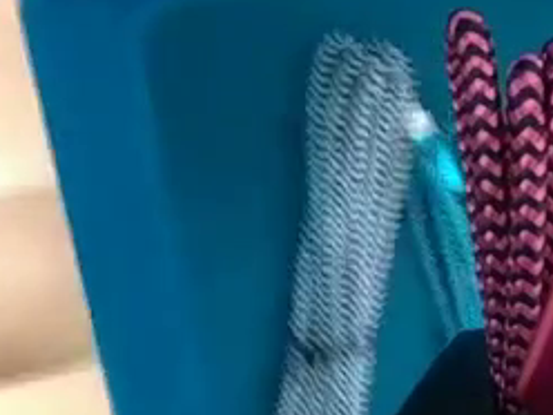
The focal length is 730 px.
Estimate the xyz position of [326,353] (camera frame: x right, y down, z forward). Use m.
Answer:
(0.014, 0.038, 0.190)

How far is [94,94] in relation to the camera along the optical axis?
0.576ft

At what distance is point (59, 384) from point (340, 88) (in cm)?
10.4

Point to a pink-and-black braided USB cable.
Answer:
(547, 121)

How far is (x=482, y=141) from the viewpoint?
0.082 metres

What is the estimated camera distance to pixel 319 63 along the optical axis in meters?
0.184

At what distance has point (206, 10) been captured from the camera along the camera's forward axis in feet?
0.593

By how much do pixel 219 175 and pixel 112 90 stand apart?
3.1 centimetres

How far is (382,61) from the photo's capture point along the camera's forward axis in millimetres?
182

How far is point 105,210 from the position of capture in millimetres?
180

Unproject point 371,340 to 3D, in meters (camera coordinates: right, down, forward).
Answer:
(0.026, 0.035, 0.191)

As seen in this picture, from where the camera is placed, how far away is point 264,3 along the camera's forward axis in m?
0.181

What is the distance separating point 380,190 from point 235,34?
5.2 cm

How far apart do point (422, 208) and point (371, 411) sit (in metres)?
0.059

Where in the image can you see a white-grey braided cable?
[331, 253]

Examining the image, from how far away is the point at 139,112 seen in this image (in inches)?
7.21
